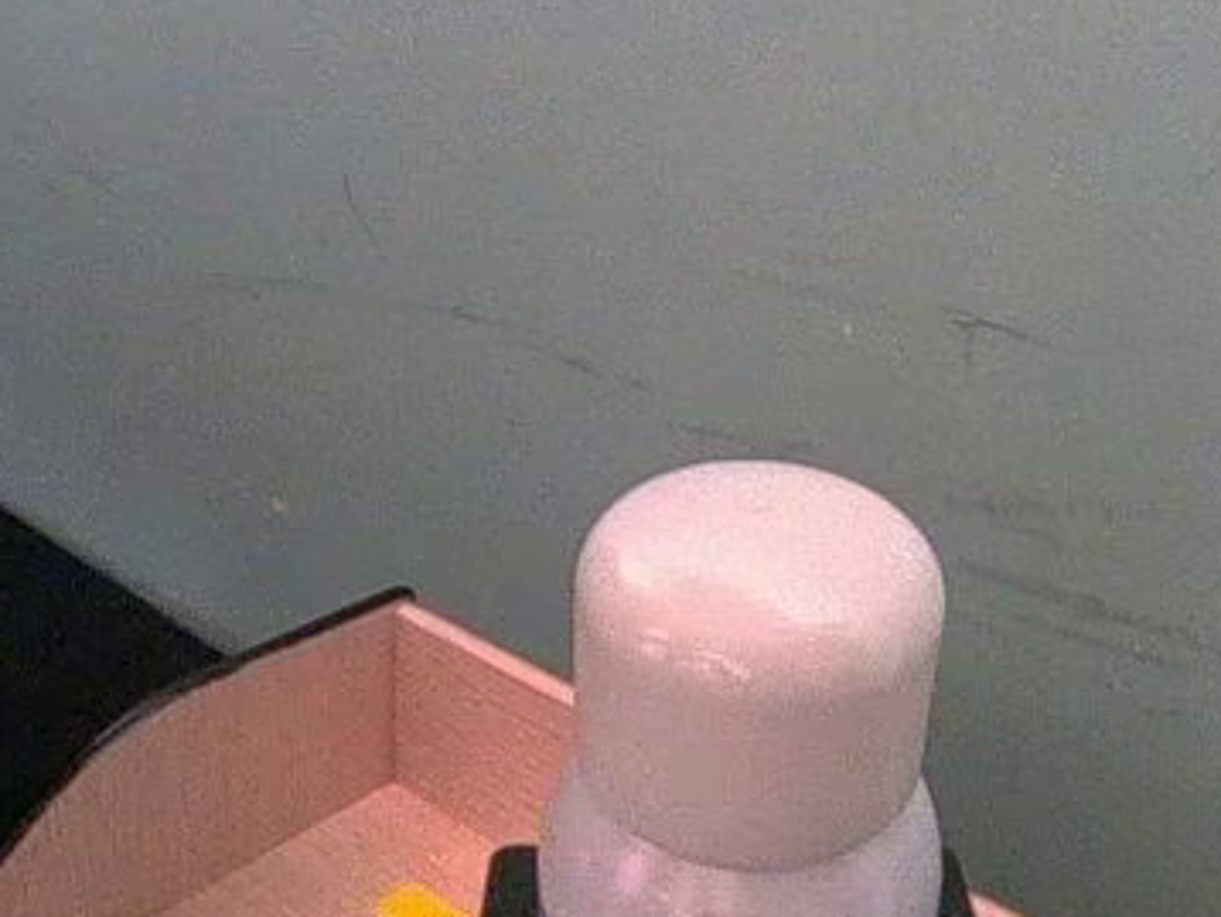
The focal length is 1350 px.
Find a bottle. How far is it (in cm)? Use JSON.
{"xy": [741, 847], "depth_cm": 12.0}
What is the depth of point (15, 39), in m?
0.550
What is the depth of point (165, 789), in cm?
29.8
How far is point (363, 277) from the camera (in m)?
0.449
